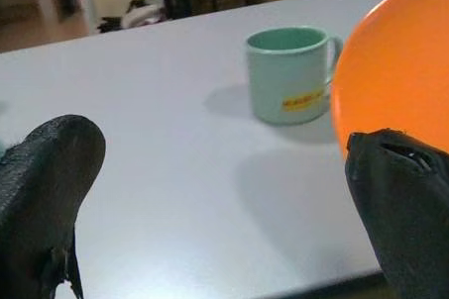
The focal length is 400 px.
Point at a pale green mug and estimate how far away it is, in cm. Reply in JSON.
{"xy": [292, 74], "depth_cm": 38.9}
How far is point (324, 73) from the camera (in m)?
0.40
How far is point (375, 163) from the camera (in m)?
0.09
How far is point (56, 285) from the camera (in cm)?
7.2
